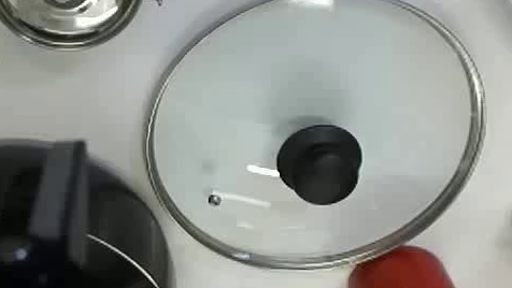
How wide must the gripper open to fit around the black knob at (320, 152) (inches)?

2.5in

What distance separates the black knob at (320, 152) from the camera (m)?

0.552m

